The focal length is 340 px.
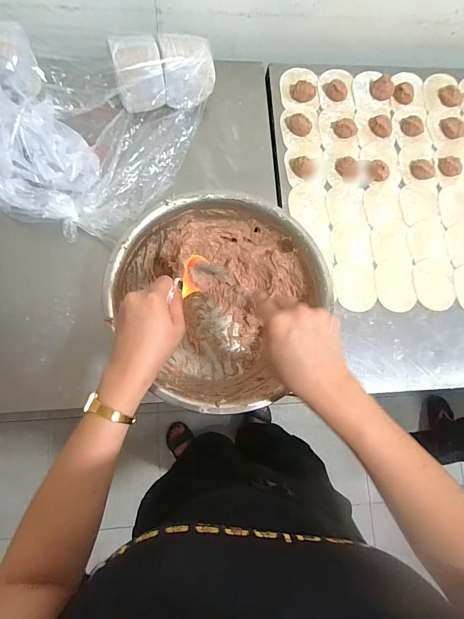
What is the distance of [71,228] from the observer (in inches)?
20.87

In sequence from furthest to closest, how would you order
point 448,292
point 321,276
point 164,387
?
point 448,292, point 321,276, point 164,387

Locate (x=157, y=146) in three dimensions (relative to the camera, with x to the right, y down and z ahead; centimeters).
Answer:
(-12.3, -25.9, 57.2)

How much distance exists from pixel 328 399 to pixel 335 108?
580 mm

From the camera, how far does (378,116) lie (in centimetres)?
66.2

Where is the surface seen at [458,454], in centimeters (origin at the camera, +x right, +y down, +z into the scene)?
(63.1, 41.0, 96.1)

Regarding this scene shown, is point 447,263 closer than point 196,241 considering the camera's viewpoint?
No

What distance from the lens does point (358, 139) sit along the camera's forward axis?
662 millimetres

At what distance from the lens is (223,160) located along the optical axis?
2.064 ft

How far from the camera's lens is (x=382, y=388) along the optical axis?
55.8cm

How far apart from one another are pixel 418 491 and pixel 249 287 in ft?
1.099

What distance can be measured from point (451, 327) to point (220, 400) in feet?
1.445

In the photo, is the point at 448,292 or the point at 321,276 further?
the point at 448,292

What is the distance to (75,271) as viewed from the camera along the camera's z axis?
0.535m

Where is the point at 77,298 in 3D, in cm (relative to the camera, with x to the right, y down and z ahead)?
(-24.6, -1.4, 53.1)

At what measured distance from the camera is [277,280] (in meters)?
0.509

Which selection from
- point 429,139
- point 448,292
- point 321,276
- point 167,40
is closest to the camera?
point 321,276

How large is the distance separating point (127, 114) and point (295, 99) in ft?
1.020

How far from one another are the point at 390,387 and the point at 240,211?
366 mm

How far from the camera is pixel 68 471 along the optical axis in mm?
305

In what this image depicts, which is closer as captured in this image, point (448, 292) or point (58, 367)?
point (58, 367)

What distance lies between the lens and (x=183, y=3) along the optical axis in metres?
0.598

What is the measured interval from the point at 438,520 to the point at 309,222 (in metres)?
0.463
